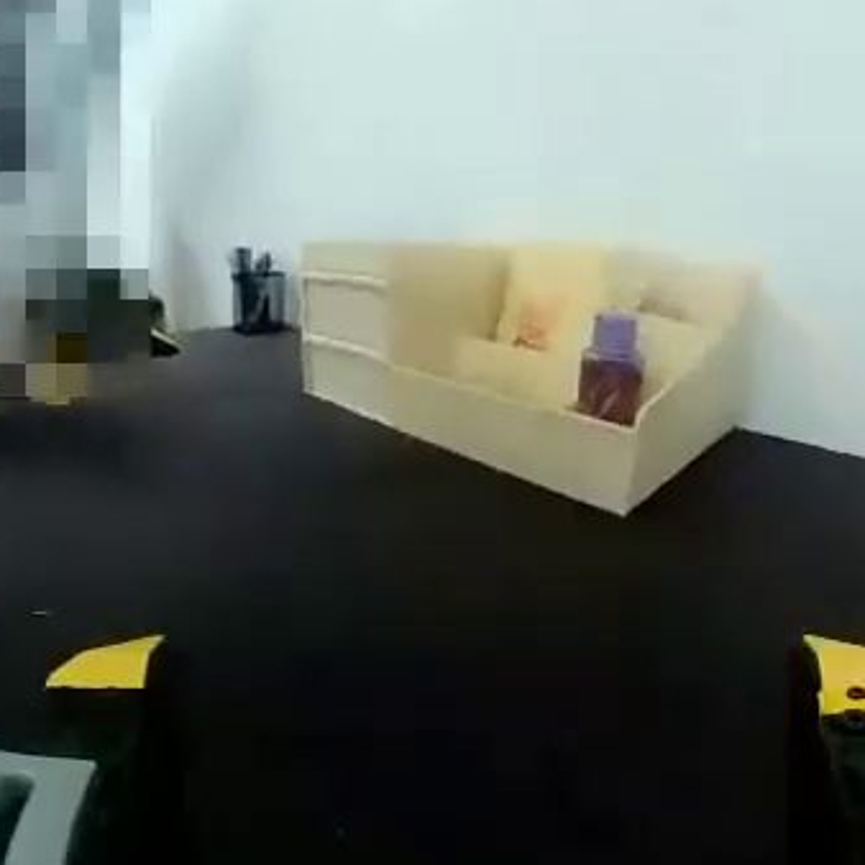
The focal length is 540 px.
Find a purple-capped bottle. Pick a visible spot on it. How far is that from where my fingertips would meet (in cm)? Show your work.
Where the fingertips would meet: pixel (535, 621), depth: about 12.8 cm
Purple-capped bottle: pixel (612, 364), depth: about 31.8 cm
Forward = object depth - fingertip depth = 31.8 - 12.8 = 19.0 cm
Right of the fingertips: about 6.2 cm
Down from the fingertips: about -7.6 cm
Straight-line distance = sqrt(forward^2 + right^2 + down^2) = sqrt(19.0^2 + 6.2^2 + (-7.6)^2) = 21.4 cm
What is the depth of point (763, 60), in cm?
36.6
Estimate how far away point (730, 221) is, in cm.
42.7
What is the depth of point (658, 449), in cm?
32.1
